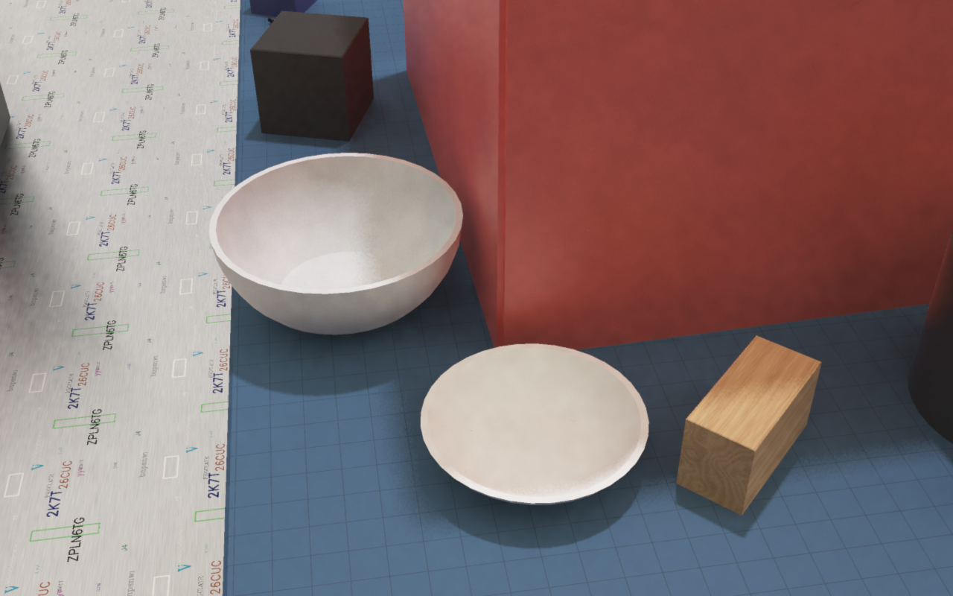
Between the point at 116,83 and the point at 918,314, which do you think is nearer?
the point at 918,314

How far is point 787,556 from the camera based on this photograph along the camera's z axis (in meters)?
0.41

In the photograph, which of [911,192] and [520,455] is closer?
[520,455]

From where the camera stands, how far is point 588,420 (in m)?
0.47

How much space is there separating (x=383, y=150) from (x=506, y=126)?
0.23 m

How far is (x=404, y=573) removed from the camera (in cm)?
41.0

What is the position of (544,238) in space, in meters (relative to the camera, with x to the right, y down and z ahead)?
(0.029, -0.025, 0.467)

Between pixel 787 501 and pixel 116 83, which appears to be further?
pixel 116 83

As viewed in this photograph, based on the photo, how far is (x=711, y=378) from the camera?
49.3cm

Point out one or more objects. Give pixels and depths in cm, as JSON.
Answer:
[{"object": "block", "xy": [313, 75], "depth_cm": 63.7}]

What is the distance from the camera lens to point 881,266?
514 millimetres

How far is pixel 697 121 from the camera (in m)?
0.45

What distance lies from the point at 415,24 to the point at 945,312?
0.35m

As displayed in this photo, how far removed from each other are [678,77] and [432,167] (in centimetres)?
22.8

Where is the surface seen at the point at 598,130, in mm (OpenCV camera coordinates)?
(48, -66, 440)

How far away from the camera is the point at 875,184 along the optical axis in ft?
1.59

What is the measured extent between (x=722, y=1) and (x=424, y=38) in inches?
9.47

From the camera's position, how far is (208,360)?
5.335ft
